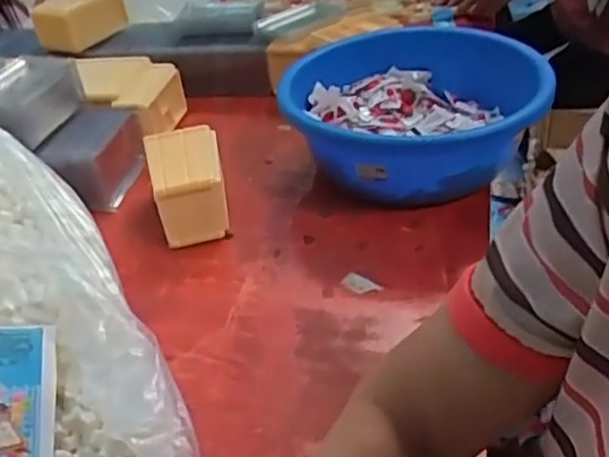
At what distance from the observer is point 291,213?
2.720 ft

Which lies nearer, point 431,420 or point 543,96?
point 431,420

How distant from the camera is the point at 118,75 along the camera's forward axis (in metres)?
1.024

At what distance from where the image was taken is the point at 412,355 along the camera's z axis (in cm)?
37.6

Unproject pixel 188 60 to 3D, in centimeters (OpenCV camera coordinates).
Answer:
(-18.4, -26.7, 103.1)

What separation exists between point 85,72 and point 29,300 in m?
0.547

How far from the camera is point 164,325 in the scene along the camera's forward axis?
644 millimetres

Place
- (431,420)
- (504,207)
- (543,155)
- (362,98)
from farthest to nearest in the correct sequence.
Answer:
(543,155)
(504,207)
(362,98)
(431,420)

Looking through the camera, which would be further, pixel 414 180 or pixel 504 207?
pixel 504 207

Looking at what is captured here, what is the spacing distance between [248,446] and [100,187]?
0.416 meters

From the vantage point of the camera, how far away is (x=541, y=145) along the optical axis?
1.162 metres

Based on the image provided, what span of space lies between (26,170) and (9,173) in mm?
20

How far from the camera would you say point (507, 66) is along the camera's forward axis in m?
0.906

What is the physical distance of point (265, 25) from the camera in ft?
3.370

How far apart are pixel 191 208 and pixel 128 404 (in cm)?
28.4

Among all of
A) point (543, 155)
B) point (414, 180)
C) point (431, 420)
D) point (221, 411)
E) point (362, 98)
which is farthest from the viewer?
point (543, 155)

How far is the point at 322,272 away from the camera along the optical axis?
706mm

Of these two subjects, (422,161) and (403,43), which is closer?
(422,161)

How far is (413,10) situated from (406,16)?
0.025 metres

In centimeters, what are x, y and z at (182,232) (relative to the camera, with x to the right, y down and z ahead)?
(-13.9, 0.5, 74.2)

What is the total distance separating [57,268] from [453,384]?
1.165 feet

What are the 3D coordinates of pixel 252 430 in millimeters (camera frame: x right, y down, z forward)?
(-43, 168, 541)

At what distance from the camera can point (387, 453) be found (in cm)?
33.3
